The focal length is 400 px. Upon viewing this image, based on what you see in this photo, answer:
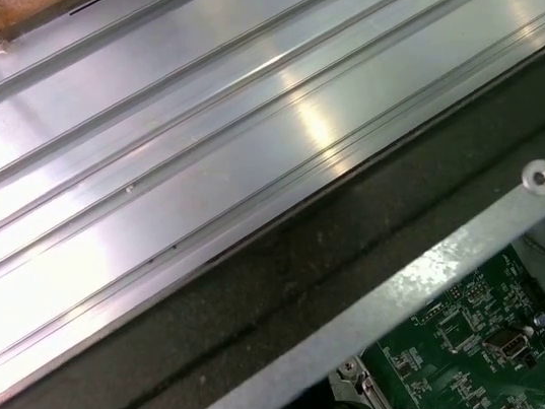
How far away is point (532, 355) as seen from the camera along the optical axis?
0.199 m

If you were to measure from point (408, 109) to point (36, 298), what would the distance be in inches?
8.89

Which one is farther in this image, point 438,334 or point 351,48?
point 351,48

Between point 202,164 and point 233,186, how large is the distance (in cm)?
2.0

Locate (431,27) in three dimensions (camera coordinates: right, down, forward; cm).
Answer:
(9.5, -10.5, 23.8)

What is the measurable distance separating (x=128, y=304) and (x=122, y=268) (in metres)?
0.019

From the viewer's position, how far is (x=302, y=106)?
0.742ft

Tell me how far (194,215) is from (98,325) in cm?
7.4

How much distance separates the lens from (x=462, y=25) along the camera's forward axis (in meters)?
0.240

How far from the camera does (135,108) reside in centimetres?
21.7

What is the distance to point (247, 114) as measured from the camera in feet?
0.731

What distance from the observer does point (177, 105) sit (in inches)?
8.63

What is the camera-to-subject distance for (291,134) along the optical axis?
0.735 ft

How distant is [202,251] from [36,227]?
8.5cm

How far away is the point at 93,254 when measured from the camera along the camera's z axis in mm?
208

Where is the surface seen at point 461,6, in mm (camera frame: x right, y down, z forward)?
(114, -120, 241)

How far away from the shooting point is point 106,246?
8.22 inches

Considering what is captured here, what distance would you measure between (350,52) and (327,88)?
0.087ft

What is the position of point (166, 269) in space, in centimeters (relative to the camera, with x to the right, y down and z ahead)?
(-5.6, 3.4, 21.1)

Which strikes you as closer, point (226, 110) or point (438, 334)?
point (438, 334)
